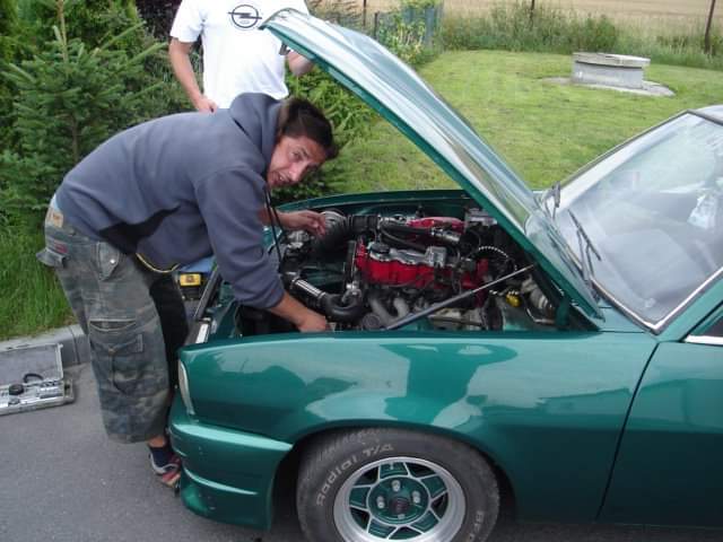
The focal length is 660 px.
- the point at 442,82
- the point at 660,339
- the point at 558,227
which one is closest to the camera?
the point at 660,339

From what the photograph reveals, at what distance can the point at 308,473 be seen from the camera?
220 centimetres

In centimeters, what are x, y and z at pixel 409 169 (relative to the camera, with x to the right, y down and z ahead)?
(47, -99, 653)

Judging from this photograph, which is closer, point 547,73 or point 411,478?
point 411,478

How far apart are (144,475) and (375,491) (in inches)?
46.9

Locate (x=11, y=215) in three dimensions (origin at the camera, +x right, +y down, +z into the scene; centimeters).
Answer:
(-238, -38, 452)

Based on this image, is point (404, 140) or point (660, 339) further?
point (404, 140)

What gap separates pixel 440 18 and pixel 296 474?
1448 cm

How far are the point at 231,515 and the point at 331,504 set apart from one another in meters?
0.36

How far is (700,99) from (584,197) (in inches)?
335

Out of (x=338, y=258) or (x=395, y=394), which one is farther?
(x=338, y=258)

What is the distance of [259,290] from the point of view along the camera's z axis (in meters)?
2.21

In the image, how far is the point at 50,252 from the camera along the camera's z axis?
2465 mm

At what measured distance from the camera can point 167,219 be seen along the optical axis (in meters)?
2.30

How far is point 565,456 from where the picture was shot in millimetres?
2107

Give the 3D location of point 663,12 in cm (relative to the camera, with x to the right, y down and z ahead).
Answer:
(1091, -932, 2395)

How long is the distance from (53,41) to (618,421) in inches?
153

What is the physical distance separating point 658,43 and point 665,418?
15.6 meters

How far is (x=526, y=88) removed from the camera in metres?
10.4

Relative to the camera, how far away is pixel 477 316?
8.29ft

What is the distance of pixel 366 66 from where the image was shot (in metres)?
2.27

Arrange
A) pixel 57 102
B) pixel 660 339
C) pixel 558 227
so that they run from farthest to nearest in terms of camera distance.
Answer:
pixel 57 102 → pixel 558 227 → pixel 660 339

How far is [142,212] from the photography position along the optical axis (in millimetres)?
2283
